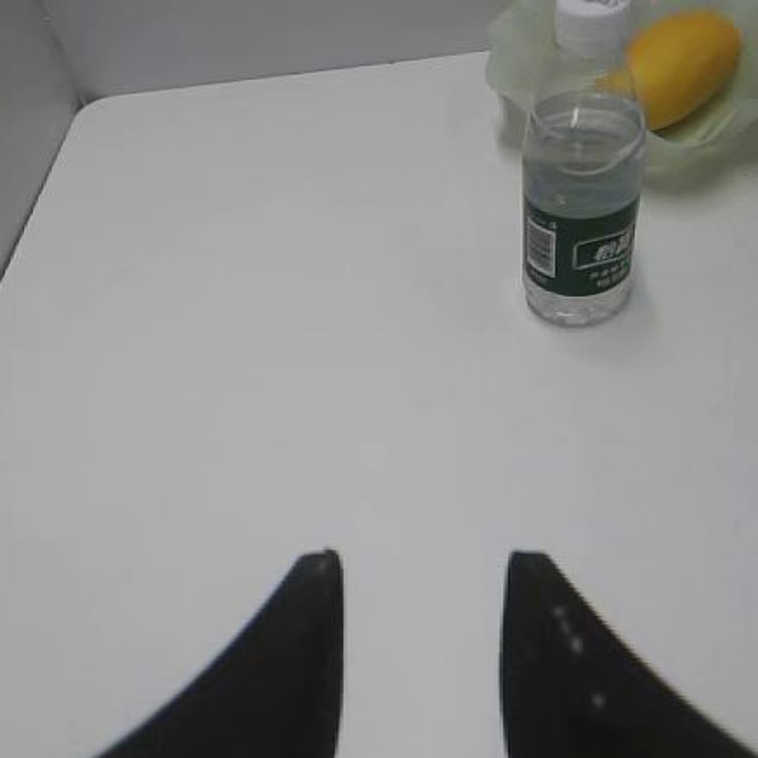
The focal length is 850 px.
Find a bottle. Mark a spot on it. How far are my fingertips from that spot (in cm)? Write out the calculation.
Where the fingertips would meet: at (420, 637), depth ≈ 12.0 cm
Bottle: at (587, 129), depth ≈ 39.3 cm
Forward = object depth - fingertip depth = 39.3 - 12.0 = 27.3 cm
Right of the fingertips ≈ 8.3 cm
Down from the fingertips ≈ -15.3 cm
Straight-line distance = sqrt(forward^2 + right^2 + down^2) = sqrt(27.3^2 + 8.3^2 + (-15.3)^2) = 32.4 cm
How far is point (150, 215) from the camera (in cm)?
59.0
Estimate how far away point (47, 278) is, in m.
0.56
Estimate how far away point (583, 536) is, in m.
0.39
